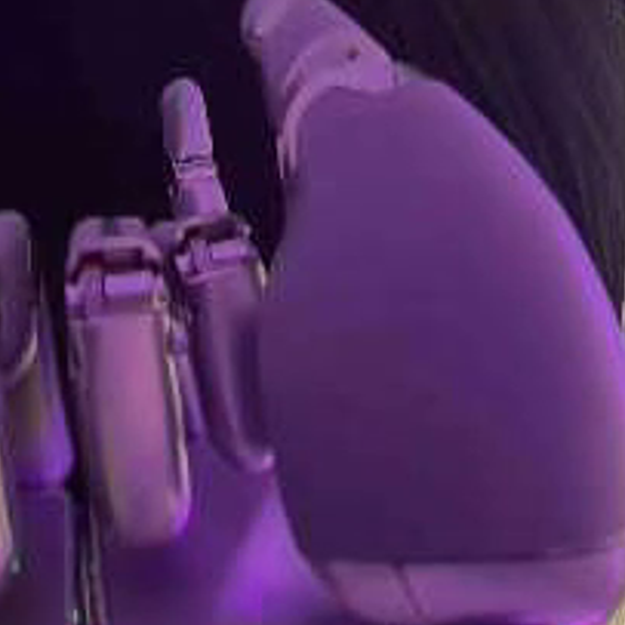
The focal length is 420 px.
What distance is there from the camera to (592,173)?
1402 millimetres

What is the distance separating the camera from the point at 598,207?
56.48 inches

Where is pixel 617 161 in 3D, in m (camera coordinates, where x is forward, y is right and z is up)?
(1.569, 1.425, 0.474)

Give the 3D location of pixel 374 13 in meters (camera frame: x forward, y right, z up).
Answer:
(0.785, 0.138, 0.509)

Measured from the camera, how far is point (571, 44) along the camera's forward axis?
1.33m

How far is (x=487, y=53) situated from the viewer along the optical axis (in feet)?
3.33

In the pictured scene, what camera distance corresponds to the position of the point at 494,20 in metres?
1.03

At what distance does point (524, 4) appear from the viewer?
1.14 metres

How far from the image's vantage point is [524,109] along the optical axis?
1.12 m

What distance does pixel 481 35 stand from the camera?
100.0 centimetres

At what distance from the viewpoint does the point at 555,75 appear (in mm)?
1246

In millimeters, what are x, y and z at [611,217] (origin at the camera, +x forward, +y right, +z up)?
(1514, 1296, 257)
